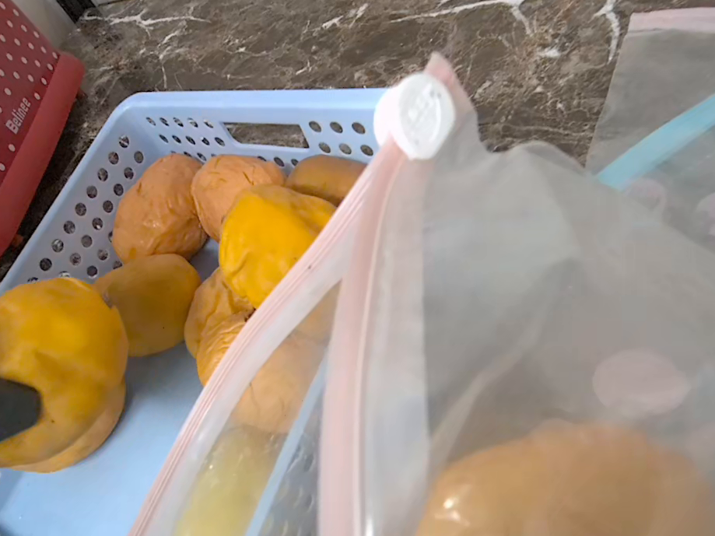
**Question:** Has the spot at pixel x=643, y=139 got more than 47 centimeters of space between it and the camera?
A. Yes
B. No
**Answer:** B.

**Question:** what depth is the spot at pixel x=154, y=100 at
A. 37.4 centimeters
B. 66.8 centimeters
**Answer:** A.

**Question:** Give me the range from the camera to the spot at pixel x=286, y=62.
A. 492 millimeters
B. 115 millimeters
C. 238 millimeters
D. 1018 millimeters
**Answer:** A.

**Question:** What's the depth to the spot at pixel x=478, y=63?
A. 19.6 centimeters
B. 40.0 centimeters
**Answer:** B.

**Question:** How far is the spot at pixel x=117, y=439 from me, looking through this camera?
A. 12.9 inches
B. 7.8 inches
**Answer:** A.

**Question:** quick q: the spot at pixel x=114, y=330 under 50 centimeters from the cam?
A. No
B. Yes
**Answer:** B.

